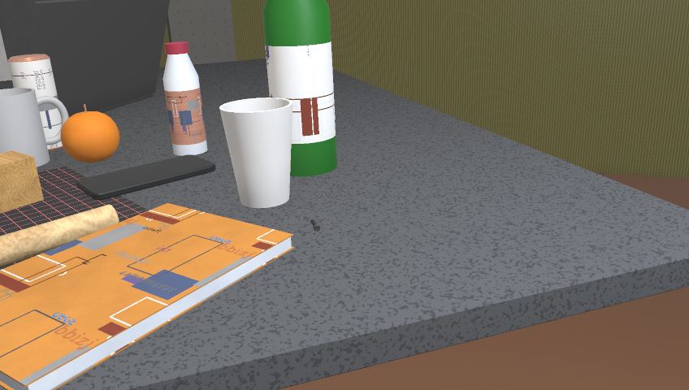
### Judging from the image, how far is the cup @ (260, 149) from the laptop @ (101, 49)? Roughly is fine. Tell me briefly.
About 615 mm apart.

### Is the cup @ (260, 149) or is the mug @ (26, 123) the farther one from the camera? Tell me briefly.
The mug is further.

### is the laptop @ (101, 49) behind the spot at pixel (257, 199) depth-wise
Yes.

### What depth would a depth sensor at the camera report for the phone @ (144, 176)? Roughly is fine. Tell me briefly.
Roughly 712 mm from the viewpoint.

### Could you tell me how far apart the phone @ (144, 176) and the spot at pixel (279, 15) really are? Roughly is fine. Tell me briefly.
Straight line: 245 mm.

